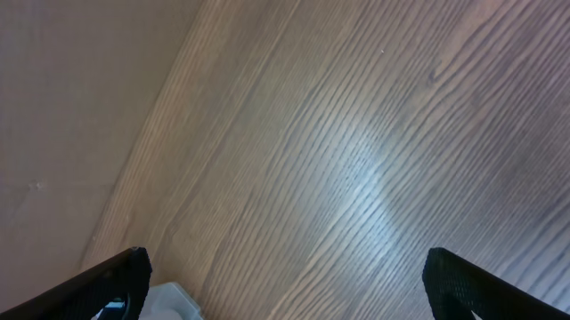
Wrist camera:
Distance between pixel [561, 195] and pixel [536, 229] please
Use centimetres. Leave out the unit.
3.9
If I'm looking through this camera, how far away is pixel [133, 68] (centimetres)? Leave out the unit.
44.8
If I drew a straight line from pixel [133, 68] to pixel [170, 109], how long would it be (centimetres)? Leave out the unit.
8.4
